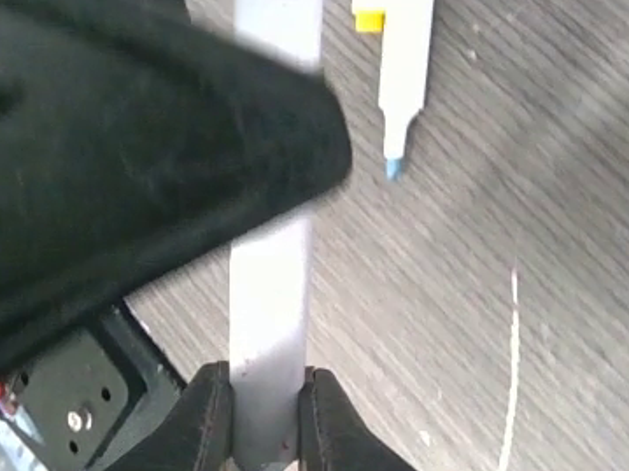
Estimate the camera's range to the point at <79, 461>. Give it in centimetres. 32
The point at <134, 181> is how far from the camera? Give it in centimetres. 7
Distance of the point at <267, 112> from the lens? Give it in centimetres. 8
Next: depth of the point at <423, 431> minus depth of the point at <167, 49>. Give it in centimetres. 16
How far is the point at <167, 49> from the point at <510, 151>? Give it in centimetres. 15
